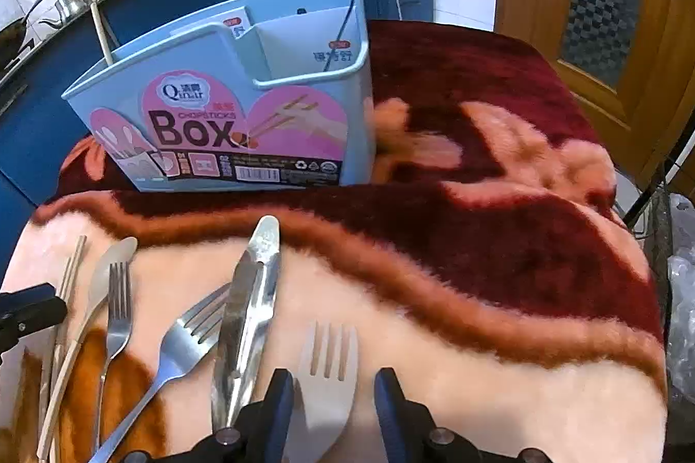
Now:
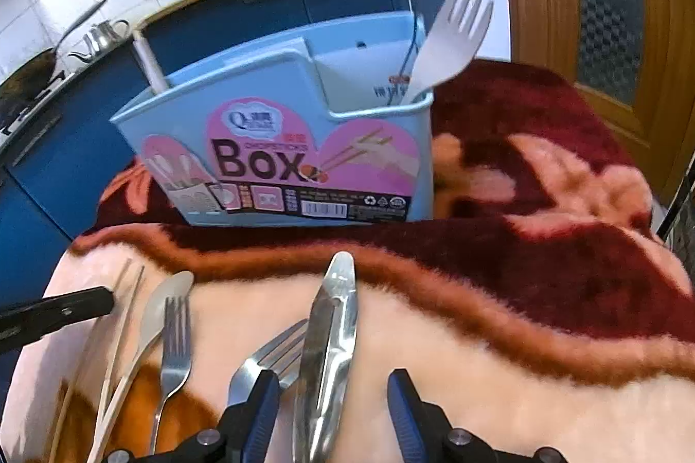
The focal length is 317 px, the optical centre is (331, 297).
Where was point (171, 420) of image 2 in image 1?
[114, 381]
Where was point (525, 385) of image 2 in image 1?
[443, 356]
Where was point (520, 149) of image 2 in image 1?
[471, 116]
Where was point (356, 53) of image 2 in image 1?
[297, 19]
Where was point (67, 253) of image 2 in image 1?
[29, 223]
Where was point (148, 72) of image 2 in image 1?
[102, 45]
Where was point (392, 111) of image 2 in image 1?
[317, 77]
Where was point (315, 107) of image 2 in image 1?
[240, 76]
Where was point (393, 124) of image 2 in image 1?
[318, 90]
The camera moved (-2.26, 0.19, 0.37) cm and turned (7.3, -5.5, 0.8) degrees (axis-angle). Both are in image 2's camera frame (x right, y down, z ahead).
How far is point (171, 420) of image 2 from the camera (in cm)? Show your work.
In image 1: (114, 381)
Lens distortion: too large to triangulate
Depth by eye ≈ 14.1 cm
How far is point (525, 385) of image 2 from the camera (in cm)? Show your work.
In image 1: (443, 356)
Lens distortion: too large to triangulate
Depth by eye ≈ 11.0 cm
